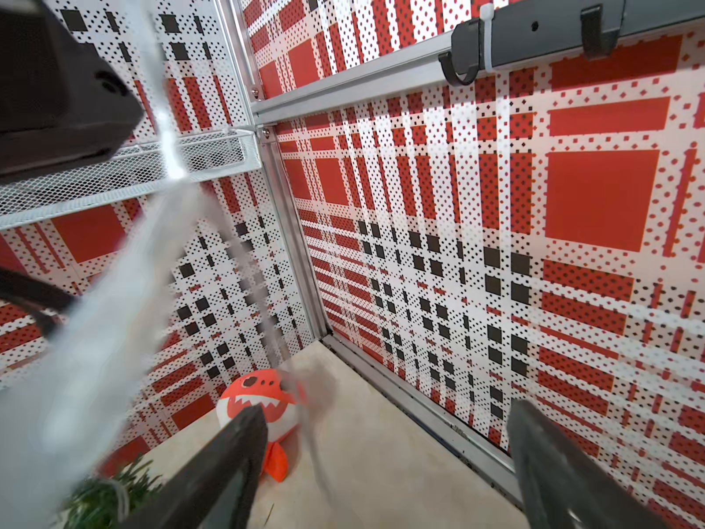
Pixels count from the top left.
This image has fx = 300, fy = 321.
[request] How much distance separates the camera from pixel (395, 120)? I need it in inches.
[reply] 13.1 in
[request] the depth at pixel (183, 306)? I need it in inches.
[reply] 22.8 in
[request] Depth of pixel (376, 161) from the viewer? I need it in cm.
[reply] 38.7 cm
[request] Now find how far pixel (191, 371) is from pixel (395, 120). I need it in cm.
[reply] 57.0 cm
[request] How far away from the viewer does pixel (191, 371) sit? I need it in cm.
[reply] 61.2 cm
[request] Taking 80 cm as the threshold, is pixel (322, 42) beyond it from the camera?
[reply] no
